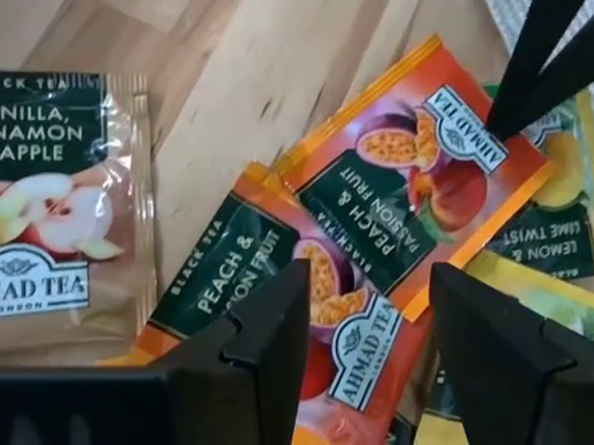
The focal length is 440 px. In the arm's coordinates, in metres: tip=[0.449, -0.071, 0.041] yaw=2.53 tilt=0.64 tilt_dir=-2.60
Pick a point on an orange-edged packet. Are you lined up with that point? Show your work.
Orange-edged packet: pixel (410, 183)
Where the gripper would land if lowered straight down: (348, 288)
Offset right in the picture ≈ 0.020 m
Offset up in the picture ≈ 0.034 m
Picture right, in the arm's axes = (cos(yaw), sin(yaw)) = (cos(2.53), sin(2.53)) = (-0.819, 0.574)
Picture up, in the arm's axes = (-sin(yaw), cos(yaw)) = (-0.574, -0.819)
Move = offset right × picture right + offset up × picture up = 0.020 × (-0.819, 0.574) + 0.034 × (-0.574, -0.819) = (-0.036, -0.016) m
Goal = tip + move = (0.449, -0.071) + (-0.036, -0.016) = (0.413, -0.087) m
Length of the move = √((-0.036)² + (-0.016)²) = 0.039 m
Lined up (within 0.02 m)? 0.039 ≥ 0.02, so no
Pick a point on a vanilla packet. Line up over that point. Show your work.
Vanilla packet: pixel (32, 266)
Where the gripper would land if lowered straight down: (348, 288)
Offset right in the picture ≈ -0.087 m
Offset up in the picture ≈ 0.005 m
Picture right, in the arm's axes = (cos(yaw), sin(yaw)) = (cos(2.53), sin(2.53)) = (-0.819, 0.574)
Picture up, in the arm's axes = (-sin(yaw), cos(yaw)) = (-0.574, -0.819)
Move = offset right × picture right + offset up × picture up = -0.087 × (-0.819, 0.574) + 0.005 × (-0.574, -0.819) = (0.068, -0.054) m
Goal = tip + move = (0.449, -0.071) + (0.068, -0.054) = (0.517, -0.125) m
Length of the move = √(0.068² + (-0.054)²) = 0.087 m
Lined up to begin with (within 0.02 m)? 0.087 ≥ 0.02, so no
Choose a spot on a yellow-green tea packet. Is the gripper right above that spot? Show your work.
Yellow-green tea packet: pixel (561, 238)
Where the gripper would land if lowered straight down: (348, 288)
Offset right in the picture ≈ 0.079 m
Offset up in the picture ≈ 0.019 m
Picture right, in the arm's axes = (cos(yaw), sin(yaw)) = (cos(2.53), sin(2.53)) = (-0.819, 0.574)
Picture up, in the arm's axes = (-sin(yaw), cos(yaw)) = (-0.574, -0.819)
Move = offset right × picture right + offset up × picture up = 0.079 × (-0.819, 0.574) + 0.019 × (-0.574, -0.819) = (-0.076, 0.030) m
Goal = tip + move = (0.449, -0.071) + (-0.076, 0.030) = (0.373, -0.041) m
Length of the move = √((-0.076)² + 0.030²) = 0.082 m
Lined up (within 0.02 m)? 0.082 ≥ 0.02, so no
